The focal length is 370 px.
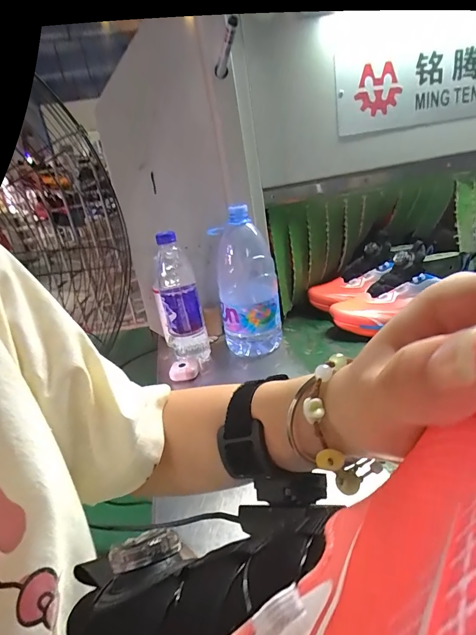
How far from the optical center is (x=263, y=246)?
0.603m

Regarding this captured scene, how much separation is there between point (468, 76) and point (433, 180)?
0.674 ft

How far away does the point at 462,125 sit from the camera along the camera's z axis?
68.3 cm

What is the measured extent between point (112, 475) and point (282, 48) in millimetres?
683

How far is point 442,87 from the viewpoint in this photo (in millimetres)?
661

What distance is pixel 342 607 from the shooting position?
8.7 cm

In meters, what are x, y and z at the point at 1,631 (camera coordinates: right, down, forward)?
(-0.105, 0.139, 0.164)

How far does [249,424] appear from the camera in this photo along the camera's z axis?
0.711 ft

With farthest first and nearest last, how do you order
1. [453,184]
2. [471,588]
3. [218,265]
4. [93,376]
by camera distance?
[453,184] → [218,265] → [93,376] → [471,588]

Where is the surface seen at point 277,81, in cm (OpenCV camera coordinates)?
(7.0, -41.6, 65.4)

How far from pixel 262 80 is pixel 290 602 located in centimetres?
75.7

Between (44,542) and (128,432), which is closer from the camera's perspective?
(44,542)

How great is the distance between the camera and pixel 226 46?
1.779 ft

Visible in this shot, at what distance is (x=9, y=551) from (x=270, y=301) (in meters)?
0.484

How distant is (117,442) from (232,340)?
0.410 metres

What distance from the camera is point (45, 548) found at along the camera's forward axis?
0.568ft

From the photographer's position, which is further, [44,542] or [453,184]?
[453,184]

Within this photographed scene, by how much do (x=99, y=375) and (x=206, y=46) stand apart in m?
0.557

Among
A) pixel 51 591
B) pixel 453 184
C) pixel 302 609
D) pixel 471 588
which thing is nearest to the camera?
pixel 471 588

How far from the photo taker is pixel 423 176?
74.6 cm

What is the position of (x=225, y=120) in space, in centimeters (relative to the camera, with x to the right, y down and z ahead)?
(-2.1, -32.5, 61.3)

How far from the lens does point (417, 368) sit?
0.083 meters

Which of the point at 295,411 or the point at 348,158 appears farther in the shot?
the point at 348,158
